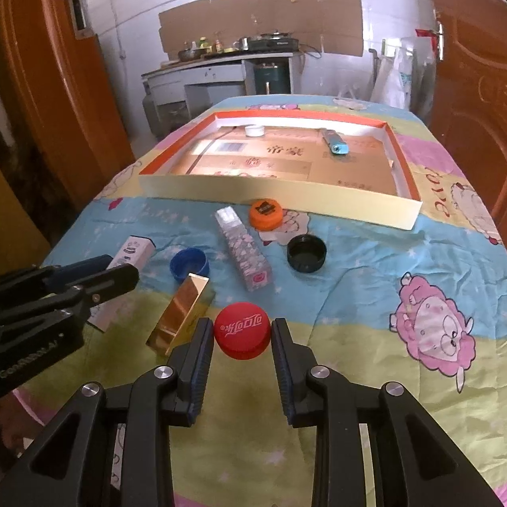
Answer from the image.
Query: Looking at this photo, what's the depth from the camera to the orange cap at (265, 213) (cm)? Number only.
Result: 21.3
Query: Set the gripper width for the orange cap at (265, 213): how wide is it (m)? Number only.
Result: 0.030
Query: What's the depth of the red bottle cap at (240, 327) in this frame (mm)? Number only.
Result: 121
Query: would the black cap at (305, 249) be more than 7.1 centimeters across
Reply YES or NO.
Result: NO
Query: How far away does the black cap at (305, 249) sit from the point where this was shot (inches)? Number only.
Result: 7.3
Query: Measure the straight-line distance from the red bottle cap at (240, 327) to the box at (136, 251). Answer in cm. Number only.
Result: 10.0
